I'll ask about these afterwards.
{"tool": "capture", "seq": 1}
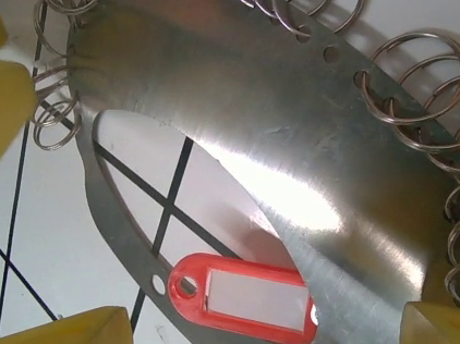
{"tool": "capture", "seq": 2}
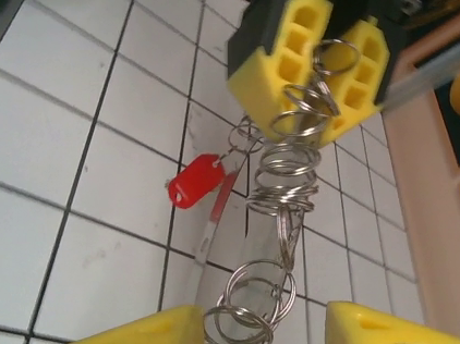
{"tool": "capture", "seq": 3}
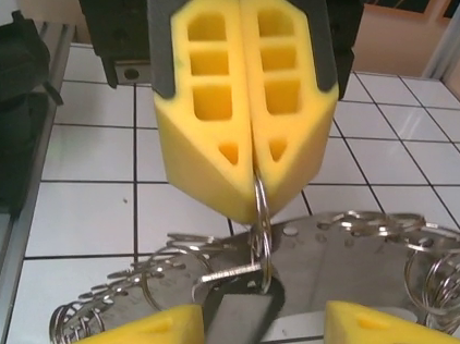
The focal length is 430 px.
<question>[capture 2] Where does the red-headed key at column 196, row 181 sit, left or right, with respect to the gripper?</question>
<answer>Left</answer>
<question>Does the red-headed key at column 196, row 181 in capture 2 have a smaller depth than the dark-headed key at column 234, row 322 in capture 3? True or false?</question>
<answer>False</answer>
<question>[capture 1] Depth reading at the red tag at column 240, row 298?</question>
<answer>131 mm</answer>
